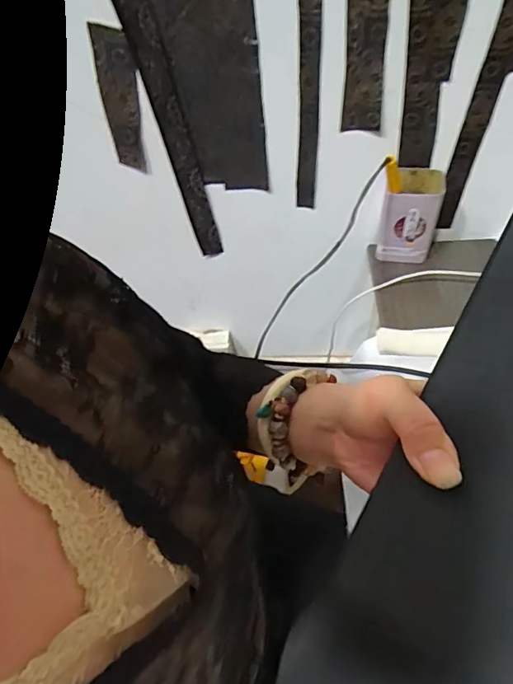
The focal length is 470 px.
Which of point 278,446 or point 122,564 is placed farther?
point 278,446

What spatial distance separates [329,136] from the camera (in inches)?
24.14

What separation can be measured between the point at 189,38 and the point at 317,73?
0.495 ft

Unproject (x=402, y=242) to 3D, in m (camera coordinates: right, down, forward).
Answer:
(0.205, -0.139, 0.661)

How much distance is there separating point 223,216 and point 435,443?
57.9 centimetres

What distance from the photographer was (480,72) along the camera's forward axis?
1.858 feet

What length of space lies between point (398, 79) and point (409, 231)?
187 millimetres

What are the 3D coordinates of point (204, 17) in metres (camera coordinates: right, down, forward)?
(-0.056, -0.355, 0.516)

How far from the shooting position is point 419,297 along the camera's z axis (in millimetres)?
649

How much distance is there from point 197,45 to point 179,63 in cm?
2.9

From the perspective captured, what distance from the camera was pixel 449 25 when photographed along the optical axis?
531 mm

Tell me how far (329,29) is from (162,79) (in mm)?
199

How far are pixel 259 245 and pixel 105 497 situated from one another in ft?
1.915

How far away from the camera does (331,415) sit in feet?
1.002

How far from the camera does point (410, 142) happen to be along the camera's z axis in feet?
2.036

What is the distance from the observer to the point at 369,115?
0.586m

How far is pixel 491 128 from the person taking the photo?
0.581m

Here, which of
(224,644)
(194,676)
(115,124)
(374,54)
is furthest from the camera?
(115,124)

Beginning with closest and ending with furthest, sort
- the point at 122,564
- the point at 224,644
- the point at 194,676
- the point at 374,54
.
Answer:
1. the point at 122,564
2. the point at 194,676
3. the point at 224,644
4. the point at 374,54

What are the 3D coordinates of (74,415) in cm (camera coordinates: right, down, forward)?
(-9.4, 3.8, 24.4)

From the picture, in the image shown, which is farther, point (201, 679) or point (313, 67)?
point (313, 67)

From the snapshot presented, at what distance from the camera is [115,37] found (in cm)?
52.8

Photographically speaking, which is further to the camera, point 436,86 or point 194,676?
point 436,86
